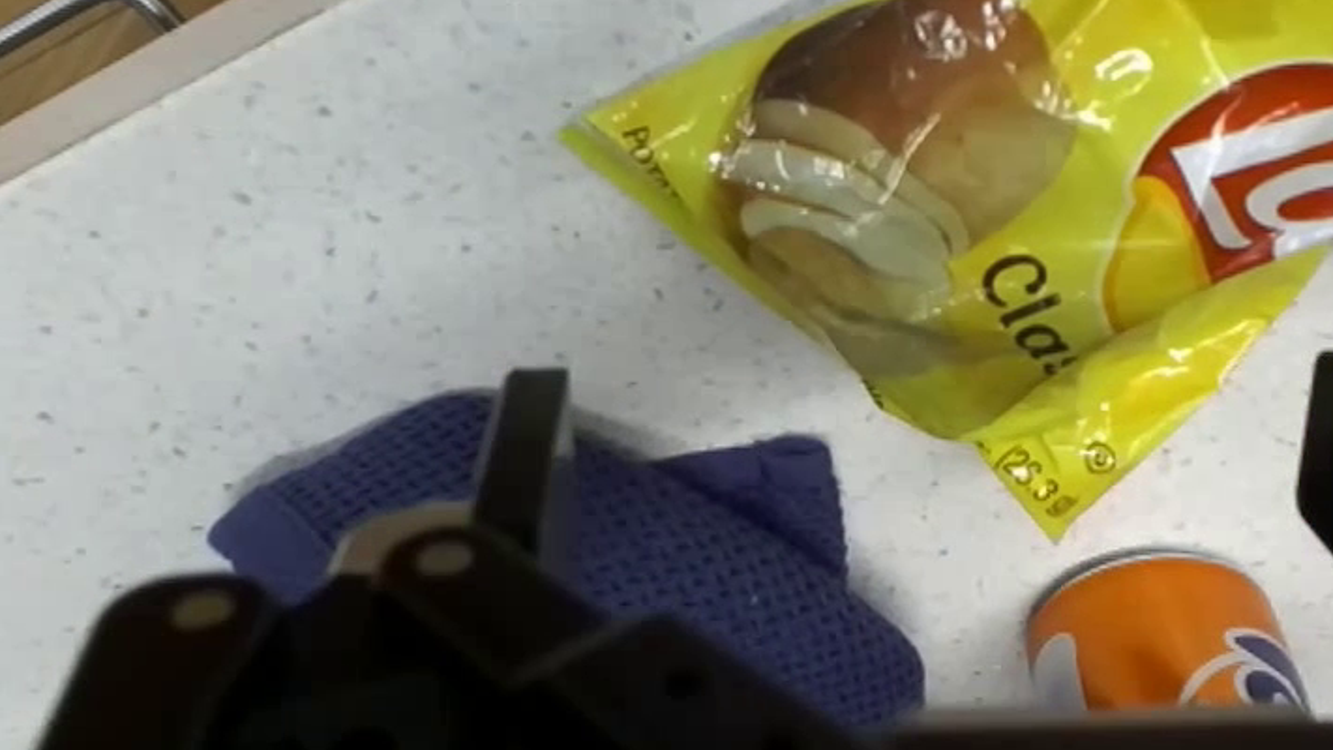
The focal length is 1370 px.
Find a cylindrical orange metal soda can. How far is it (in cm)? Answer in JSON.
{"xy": [1150, 634], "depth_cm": 29.3}
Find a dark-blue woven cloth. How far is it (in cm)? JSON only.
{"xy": [709, 531], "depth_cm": 27.8}
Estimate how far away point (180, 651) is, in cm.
10.0
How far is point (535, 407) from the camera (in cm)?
14.3
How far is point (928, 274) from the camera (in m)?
0.21
